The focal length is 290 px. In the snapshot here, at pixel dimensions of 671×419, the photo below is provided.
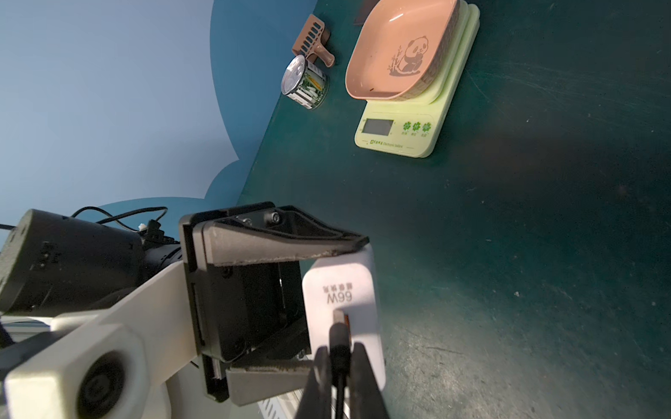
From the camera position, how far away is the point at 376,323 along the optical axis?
0.113 m

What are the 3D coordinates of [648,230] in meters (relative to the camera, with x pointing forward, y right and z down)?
(0.203, 0.219, 0.014)

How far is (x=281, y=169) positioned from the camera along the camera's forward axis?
2.021ft

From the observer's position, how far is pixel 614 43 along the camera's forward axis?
24.3 centimetres

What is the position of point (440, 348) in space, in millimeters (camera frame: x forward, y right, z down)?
(283, 102, 125)

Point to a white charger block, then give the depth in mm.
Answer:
(341,291), 112 mm

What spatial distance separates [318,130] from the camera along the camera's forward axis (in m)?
0.547

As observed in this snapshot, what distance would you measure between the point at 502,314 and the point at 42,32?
32.72 inches

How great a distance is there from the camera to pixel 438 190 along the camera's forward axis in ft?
1.078

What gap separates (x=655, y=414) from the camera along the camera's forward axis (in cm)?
18.2

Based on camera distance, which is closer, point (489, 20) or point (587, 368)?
point (587, 368)

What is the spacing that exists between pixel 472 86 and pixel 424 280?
213mm

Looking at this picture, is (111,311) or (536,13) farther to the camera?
(536,13)

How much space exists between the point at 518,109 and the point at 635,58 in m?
0.084

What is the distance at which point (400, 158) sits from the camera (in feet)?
1.251

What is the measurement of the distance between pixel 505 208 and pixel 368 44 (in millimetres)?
278

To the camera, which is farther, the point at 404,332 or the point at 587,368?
the point at 404,332

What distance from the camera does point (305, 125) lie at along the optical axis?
23.13 inches
